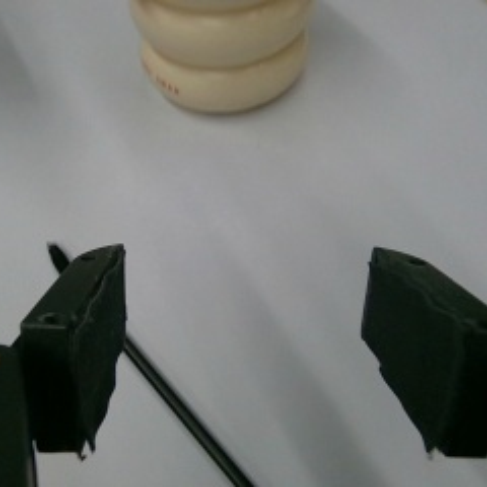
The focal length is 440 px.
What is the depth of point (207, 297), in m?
0.212
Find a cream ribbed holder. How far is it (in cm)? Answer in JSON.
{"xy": [222, 45], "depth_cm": 21.9}
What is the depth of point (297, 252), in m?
0.218
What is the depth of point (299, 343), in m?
0.196
